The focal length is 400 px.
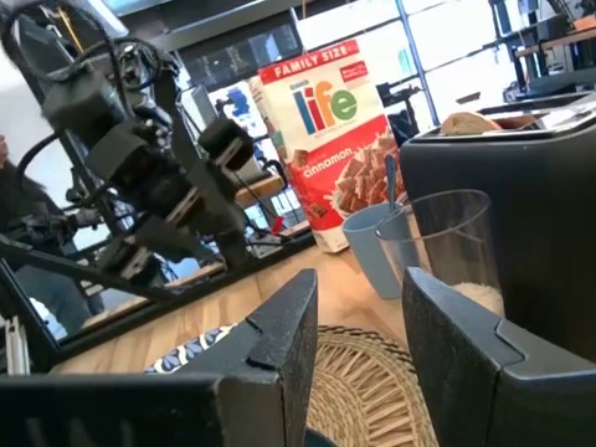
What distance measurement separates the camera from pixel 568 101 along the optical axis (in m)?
0.295

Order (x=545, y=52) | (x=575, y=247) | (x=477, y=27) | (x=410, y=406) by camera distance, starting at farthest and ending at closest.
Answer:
1. (x=477, y=27)
2. (x=545, y=52)
3. (x=410, y=406)
4. (x=575, y=247)

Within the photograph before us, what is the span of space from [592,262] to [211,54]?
418.3 centimetres

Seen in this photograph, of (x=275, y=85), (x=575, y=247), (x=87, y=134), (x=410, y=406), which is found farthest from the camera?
(x=275, y=85)

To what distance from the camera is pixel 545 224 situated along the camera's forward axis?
25.3 centimetres

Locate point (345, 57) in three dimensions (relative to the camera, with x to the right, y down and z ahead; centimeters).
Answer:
(8.1, -27.8, 67.1)

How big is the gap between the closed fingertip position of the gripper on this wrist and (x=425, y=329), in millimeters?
19

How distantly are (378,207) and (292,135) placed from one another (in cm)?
21.8

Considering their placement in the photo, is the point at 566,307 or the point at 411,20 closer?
the point at 566,307

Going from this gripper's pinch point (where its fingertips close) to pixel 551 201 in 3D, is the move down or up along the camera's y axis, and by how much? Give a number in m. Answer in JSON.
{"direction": "up", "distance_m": 0.033}

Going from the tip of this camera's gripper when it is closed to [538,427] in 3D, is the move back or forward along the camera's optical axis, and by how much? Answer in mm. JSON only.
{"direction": "back", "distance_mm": 55}

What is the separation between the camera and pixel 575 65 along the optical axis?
324.5 centimetres

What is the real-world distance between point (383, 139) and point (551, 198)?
1.602 feet

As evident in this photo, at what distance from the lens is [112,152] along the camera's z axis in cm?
35.1

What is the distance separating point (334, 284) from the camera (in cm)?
58.7

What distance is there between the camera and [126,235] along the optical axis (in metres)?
0.373

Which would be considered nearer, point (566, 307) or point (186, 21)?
point (566, 307)

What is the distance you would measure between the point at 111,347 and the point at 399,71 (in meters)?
4.149

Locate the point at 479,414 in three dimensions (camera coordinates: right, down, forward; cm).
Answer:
(3.2, 3.4, 6.9)

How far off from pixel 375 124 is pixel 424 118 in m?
3.911

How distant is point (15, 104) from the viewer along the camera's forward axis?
3.201 meters

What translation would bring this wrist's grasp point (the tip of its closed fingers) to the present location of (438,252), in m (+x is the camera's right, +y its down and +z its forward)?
(0.074, 0.000, 0.152)

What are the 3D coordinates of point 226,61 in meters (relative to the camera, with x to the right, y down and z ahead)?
(-0.681, -1.570, 3.972)

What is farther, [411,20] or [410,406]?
[411,20]

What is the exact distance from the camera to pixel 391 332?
422 mm

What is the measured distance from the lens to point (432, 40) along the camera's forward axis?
4078 millimetres

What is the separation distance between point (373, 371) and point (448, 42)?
4482 mm
